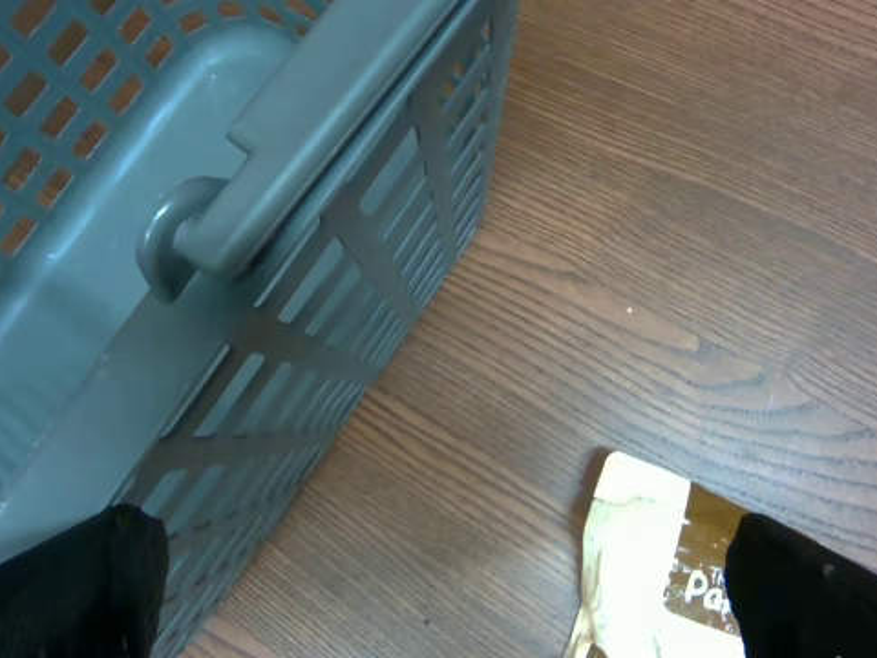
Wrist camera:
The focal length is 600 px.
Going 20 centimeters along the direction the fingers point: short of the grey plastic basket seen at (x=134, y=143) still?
yep
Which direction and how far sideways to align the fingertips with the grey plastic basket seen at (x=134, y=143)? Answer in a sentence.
With respect to the gripper tips, the lateral displacement of the grey plastic basket seen at (x=134, y=143) is 20.2 centimeters to the left.
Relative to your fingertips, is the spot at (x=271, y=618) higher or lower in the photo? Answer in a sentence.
The spot at (x=271, y=618) is lower in the photo.
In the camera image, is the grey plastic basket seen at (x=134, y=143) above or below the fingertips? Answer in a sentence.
The grey plastic basket seen at (x=134, y=143) appears above the fingertips in the camera image.
